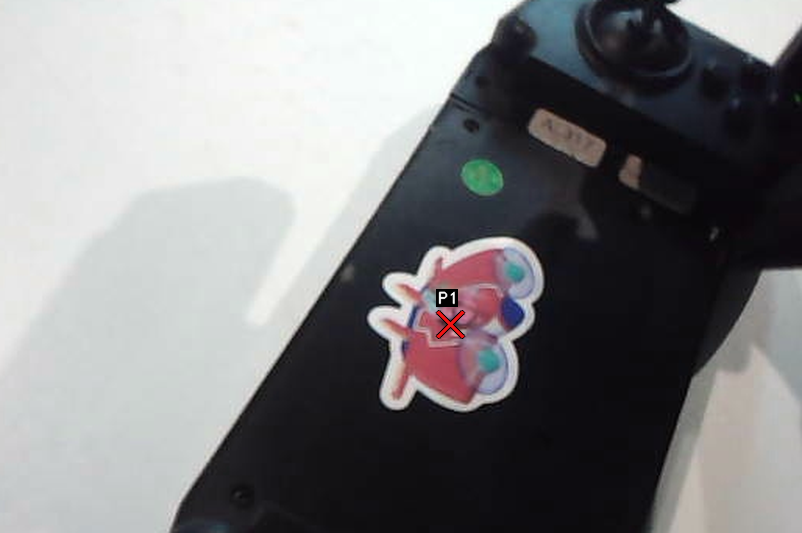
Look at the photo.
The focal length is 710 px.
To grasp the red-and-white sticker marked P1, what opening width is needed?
3.6 cm
